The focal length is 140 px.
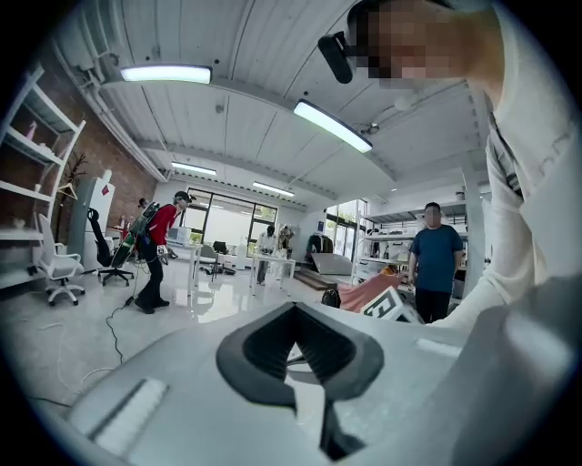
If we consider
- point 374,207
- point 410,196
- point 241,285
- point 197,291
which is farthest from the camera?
point 374,207

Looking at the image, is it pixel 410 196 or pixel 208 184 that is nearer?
pixel 208 184

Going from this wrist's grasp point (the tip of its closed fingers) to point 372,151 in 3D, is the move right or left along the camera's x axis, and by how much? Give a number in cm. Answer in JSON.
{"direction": "right", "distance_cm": 141.9}

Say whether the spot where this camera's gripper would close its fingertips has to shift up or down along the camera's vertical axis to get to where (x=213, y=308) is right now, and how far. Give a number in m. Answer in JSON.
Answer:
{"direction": "down", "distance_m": 0.994}

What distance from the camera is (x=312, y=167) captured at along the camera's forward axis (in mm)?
2930

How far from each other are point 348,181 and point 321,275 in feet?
9.941

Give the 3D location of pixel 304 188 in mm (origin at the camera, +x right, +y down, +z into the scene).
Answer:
(307, -1270, 3725)

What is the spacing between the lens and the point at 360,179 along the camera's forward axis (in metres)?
3.042

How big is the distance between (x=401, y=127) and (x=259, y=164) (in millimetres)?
2959

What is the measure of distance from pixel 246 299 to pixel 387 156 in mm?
3644

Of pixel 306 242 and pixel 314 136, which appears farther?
pixel 306 242

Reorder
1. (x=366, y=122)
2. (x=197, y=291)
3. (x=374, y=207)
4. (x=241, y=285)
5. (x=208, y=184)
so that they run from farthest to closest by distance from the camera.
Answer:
(x=374, y=207)
(x=208, y=184)
(x=241, y=285)
(x=197, y=291)
(x=366, y=122)

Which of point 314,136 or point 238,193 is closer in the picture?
point 314,136

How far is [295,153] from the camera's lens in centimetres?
255.7

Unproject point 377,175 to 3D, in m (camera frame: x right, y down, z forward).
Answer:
(1.898, -1.324, 2.655)

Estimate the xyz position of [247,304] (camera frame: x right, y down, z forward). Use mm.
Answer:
(-739, 1147, 2028)

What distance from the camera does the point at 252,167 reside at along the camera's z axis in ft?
10.103

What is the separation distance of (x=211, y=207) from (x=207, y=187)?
0.759m

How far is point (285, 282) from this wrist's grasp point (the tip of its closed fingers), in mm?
3893

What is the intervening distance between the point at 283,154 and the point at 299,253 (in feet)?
12.902

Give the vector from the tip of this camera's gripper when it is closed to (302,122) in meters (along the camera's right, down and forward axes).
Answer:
(0.131, -1.764, 1.643)

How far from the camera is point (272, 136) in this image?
2152mm

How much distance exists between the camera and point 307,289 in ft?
10.975

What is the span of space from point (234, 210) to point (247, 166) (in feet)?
7.645

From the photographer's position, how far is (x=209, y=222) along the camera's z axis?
14.904 feet

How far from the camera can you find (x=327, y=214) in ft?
20.751

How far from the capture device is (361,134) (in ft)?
5.655
